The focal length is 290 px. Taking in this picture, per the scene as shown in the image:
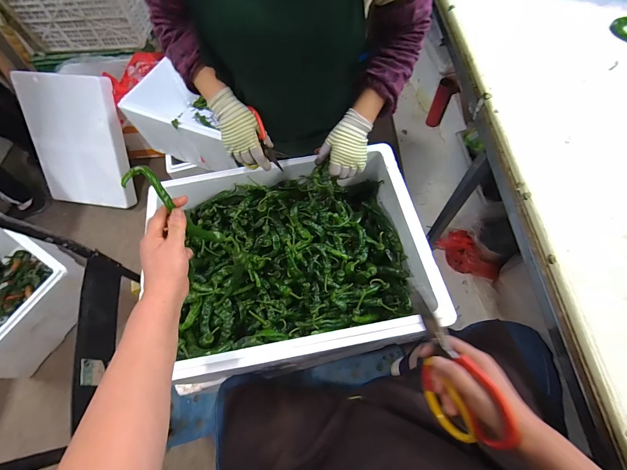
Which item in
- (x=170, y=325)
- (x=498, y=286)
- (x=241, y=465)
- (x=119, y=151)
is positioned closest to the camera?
(x=170, y=325)

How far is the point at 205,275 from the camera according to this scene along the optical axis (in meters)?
0.656

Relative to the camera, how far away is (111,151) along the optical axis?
137.1 centimetres

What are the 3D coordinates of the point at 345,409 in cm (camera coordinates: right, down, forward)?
(6.3, 34.8, 58.2)

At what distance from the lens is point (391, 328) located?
1.680ft

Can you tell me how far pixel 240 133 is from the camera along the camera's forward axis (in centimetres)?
58.4

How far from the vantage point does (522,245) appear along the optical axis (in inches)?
21.14

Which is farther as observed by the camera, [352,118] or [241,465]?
[352,118]

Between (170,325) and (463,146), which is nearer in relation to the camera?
(170,325)

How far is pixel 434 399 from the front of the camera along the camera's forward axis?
407 mm

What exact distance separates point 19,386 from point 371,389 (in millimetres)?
1416

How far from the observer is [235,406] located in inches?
23.31

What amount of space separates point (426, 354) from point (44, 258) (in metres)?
1.391

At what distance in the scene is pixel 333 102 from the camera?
56.0 cm

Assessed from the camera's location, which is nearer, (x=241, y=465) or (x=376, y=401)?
(x=241, y=465)

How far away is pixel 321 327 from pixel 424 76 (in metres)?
1.400

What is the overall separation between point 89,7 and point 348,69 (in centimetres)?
157.6

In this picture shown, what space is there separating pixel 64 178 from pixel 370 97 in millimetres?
1614

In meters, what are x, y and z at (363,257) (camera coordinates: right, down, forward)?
(0.116, 0.052, 0.680)

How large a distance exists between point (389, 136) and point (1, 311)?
197.8 cm

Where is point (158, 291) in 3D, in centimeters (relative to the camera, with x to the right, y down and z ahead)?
(-19.5, 7.1, 36.9)

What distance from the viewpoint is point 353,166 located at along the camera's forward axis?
1.974 feet

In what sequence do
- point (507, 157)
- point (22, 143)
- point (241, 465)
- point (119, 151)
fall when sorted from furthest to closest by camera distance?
point (22, 143)
point (119, 151)
point (507, 157)
point (241, 465)
